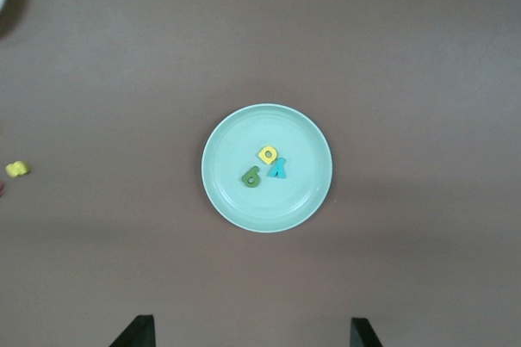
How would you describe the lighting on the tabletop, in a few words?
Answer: Dim and soft, with faint shadows
The distance from the gripper fingertips to the green plate near <229, 168> is what, in inches? Roughly is fine.
Answer: approx. 15 inches
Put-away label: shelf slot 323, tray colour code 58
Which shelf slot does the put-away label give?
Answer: The label gives shelf slot 323.
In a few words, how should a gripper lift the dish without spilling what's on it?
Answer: Grip the rim, keep it level
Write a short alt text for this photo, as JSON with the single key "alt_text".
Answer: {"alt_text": "Top-down view of a round pale turquoise plate holding three small colourful letter-shaped pieces on a plain grey-brown surface"}
